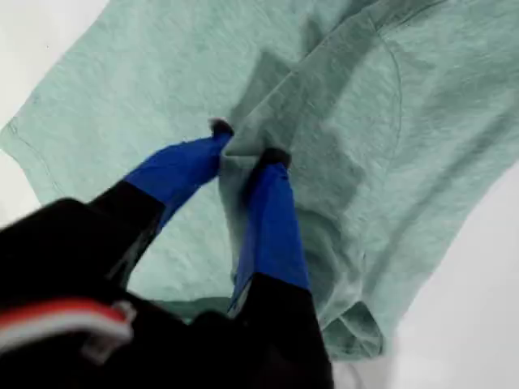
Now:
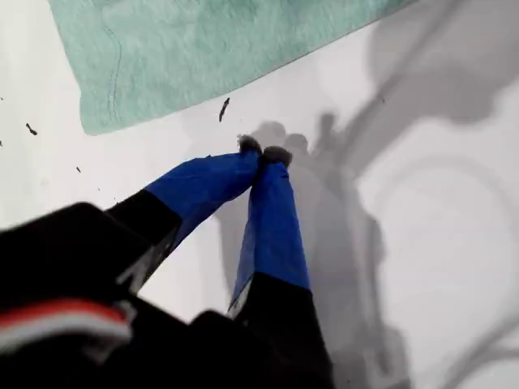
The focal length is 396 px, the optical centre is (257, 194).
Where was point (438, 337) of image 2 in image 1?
out of view
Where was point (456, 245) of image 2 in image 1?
out of view
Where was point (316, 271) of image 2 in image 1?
out of view
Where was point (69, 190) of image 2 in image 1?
out of view
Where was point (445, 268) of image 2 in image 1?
out of view
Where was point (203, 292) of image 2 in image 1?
out of view
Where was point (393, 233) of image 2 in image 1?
out of view
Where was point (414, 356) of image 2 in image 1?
out of view
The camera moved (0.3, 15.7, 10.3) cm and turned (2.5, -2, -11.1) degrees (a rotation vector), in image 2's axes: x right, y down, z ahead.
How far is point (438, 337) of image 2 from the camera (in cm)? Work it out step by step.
In image 1: out of view, so can't triangulate
Estimated depth ~ 16.8 cm
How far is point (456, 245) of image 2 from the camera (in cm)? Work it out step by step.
In image 1: out of view, so can't triangulate
Estimated depth ~ 15.9 cm
